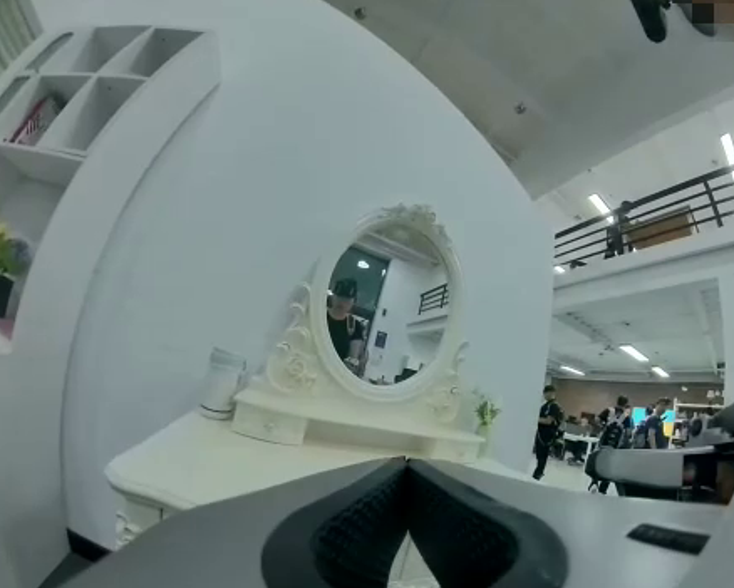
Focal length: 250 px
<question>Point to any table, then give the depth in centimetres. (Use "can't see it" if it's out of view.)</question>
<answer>(237, 463), 40 cm</answer>
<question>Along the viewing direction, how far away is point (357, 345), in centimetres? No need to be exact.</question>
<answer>80</answer>
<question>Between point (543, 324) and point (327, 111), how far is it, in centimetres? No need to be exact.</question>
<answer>145</answer>
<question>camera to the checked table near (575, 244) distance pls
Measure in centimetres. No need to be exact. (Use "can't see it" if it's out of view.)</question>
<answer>can't see it</answer>
